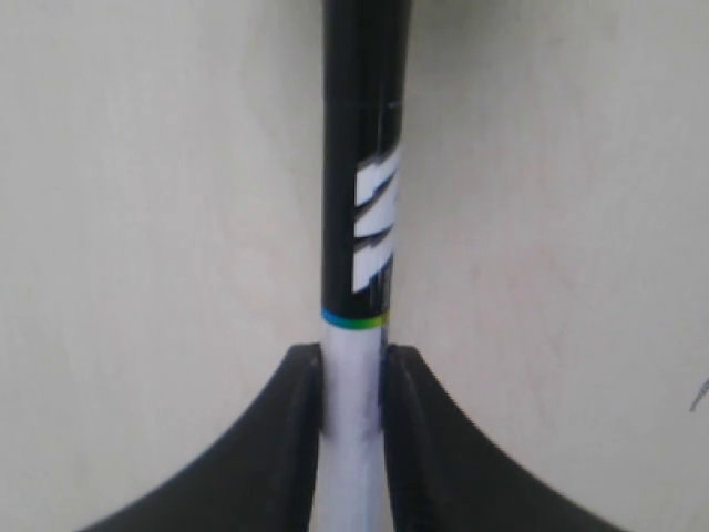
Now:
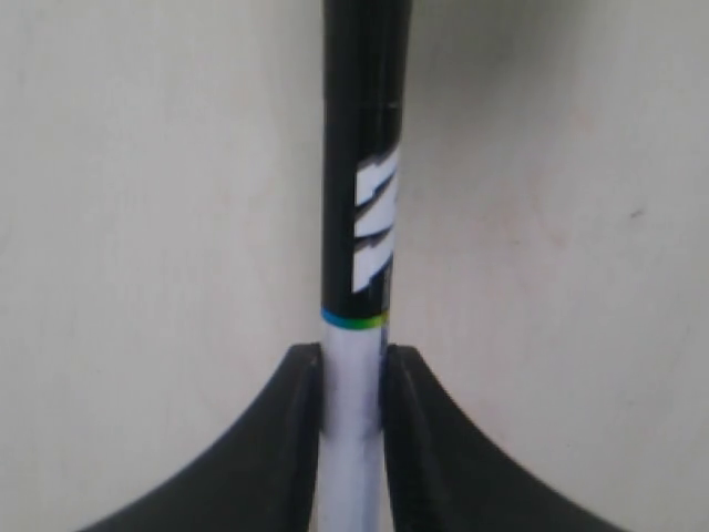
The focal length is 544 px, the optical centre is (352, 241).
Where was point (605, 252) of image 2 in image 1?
[669, 18]
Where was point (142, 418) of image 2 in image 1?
[168, 321]
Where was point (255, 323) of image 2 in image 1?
[270, 187]
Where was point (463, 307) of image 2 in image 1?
[505, 123]
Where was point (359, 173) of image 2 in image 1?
moved
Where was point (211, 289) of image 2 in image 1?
[215, 154]
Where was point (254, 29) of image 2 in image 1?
out of view
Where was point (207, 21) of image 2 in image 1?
out of view
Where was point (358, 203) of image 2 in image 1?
moved
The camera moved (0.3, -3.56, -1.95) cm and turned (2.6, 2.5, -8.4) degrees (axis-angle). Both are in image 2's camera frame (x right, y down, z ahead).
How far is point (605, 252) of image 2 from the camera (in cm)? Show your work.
In image 1: (669, 18)
Lens distortion: small
Corrected for the turn = (669, 18) rotated by (-2.6, -2.5, 8.4) degrees = (660, 96)
Parallax in y = 96 - 252 = -156 px
Pixels from centre = 96 - 241 = -145 px
Depth = (focal length * move down - pixels from centre * move ahead) / parallax = (544 * (-3.56) - (-145) * (-1.95)) / (-156) = (-1936.64 - 282.75) / (-156) = -2219.39 / (-156) = 14.2 cm
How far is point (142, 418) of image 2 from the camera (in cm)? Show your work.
In image 1: (168, 321)
Lens distortion: small
Corrected for the turn = (168, 321) rotated by (-2.6, -2.5, 8.4) degrees = (128, 318)
Parallax in y = 318 - 418 = -100 px
Pixels from centre = 318 - 241 = 77 px
Depth = (focal length * move down - pixels from centre * move ahead) / parallax = (544 * (-3.56) - 77 * (-1.95)) / (-100) = (-1936.64 - (-150.15)) / (-100) = -1786.49 / (-100) = 17.9 cm
